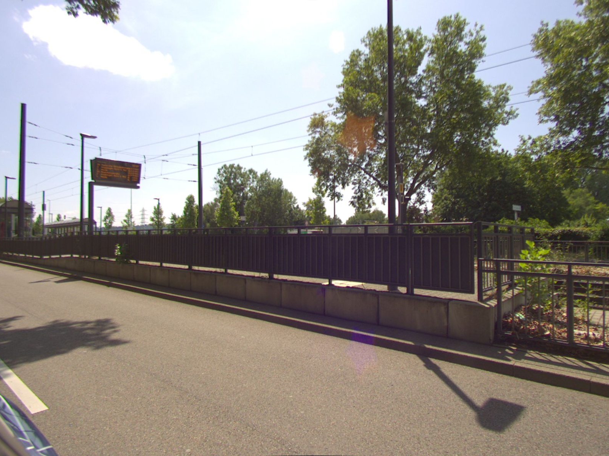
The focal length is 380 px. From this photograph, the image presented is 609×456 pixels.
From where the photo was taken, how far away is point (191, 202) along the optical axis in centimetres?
6692

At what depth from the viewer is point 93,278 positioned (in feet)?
39.2

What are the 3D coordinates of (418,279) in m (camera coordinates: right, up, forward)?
(1.54, -0.68, 5.07)

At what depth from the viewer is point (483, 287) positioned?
14.8 feet

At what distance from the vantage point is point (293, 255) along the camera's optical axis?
21.8ft

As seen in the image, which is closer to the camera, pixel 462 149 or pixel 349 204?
pixel 462 149

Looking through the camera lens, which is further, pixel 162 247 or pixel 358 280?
pixel 162 247

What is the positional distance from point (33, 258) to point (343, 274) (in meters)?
18.8

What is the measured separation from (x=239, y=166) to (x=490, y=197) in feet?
158

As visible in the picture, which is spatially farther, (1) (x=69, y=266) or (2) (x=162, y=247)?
(1) (x=69, y=266)

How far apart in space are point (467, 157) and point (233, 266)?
25955mm

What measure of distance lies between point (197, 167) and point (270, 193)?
46.1 meters

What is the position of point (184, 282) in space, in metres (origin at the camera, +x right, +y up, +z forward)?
(-2.76, -1.24, 8.88)

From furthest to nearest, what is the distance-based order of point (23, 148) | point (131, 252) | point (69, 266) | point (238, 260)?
point (23, 148), point (69, 266), point (131, 252), point (238, 260)

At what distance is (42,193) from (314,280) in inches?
656

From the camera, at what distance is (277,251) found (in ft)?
22.8

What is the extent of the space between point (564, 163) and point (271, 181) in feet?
196

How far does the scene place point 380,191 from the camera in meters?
34.5

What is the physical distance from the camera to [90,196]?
1390 centimetres

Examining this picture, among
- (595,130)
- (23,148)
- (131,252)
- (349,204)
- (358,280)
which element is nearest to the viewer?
(358,280)

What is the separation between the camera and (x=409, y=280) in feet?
16.8

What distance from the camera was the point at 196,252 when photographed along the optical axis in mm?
8927

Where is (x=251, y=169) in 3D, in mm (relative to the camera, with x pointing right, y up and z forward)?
(-10994, 11971, 79553)
